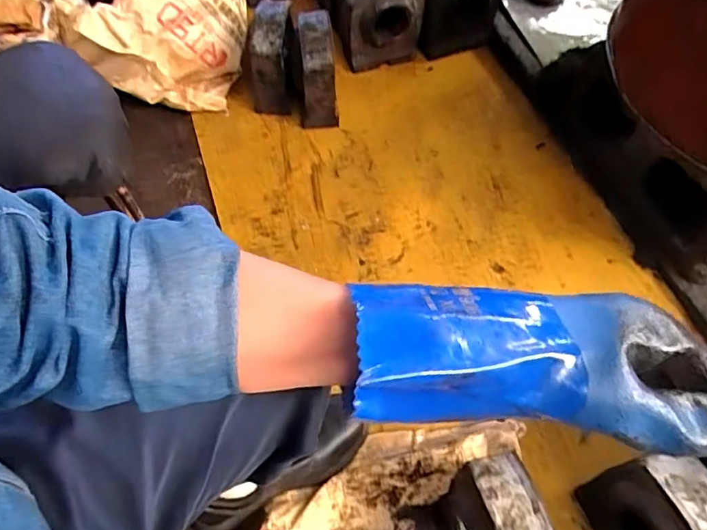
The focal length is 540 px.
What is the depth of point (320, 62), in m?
1.027
